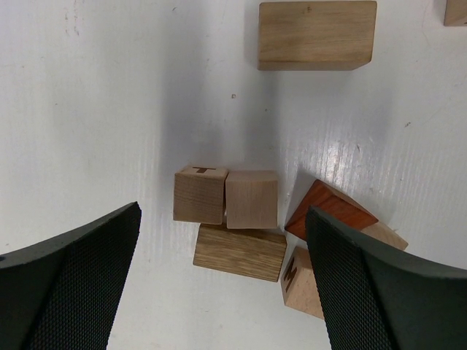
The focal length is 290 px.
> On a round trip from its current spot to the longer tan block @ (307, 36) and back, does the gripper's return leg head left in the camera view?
Yes.
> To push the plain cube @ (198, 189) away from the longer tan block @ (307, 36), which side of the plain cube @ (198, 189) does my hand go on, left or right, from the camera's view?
Right.
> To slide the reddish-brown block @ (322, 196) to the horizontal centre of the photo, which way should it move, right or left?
Left.
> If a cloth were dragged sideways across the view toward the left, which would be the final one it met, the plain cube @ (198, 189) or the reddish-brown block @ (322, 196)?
The plain cube.
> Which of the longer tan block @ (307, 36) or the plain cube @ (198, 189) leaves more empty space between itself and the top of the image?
The plain cube.
